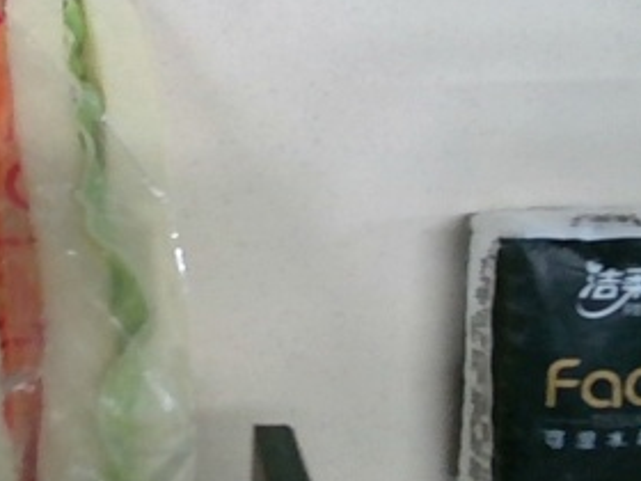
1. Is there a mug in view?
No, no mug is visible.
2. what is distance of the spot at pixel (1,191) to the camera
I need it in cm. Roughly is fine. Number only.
14
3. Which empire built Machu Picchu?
The Inca Empire built Machu Picchu in the 15th century.
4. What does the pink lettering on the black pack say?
The large lettering is gold, reading "Fac".
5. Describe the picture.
A clear-wrapped sandwich-like item with a green leafy filling is on the left and a black pack with Chinese text is on the right, both on a pale surface, with a dark gripper tip at the bottom.
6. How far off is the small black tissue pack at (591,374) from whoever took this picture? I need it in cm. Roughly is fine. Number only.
21
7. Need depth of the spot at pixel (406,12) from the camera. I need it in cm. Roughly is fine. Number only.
21
